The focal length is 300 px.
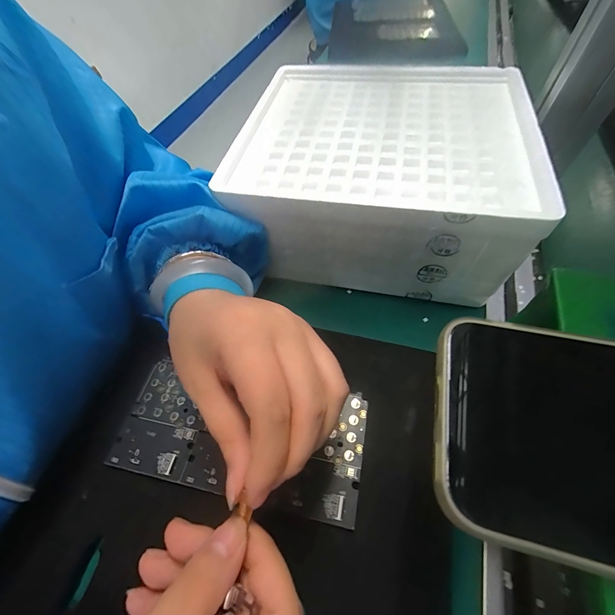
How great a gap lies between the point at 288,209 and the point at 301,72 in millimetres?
193

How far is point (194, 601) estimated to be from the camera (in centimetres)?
10.5

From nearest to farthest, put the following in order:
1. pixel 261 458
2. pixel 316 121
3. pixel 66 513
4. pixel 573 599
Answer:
pixel 261 458 < pixel 573 599 < pixel 66 513 < pixel 316 121

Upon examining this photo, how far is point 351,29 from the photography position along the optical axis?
0.67m

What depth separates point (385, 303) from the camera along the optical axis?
265 millimetres

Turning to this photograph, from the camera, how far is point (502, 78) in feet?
0.84

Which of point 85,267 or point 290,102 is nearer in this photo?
point 85,267

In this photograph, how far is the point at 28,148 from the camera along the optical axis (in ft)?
0.49

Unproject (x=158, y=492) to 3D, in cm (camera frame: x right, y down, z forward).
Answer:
(-10.2, 12.6, 20.5)

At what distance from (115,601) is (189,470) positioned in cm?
7.8

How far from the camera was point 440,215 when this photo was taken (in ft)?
0.59

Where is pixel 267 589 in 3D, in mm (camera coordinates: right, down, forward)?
(-15, 107, 114)

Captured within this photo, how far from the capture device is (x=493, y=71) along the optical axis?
0.26 m

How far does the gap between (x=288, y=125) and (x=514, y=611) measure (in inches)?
14.09

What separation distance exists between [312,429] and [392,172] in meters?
0.19

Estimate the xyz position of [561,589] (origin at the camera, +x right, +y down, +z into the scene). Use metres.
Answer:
(0.138, 0.154, 0.164)

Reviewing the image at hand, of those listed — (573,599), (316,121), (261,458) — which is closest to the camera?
(261,458)

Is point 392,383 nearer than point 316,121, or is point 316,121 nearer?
point 392,383

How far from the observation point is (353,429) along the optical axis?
0.20m

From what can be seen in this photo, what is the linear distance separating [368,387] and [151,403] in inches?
6.32

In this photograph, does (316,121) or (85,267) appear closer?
(85,267)

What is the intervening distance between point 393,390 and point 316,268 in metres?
0.12

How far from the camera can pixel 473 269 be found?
21.4 cm
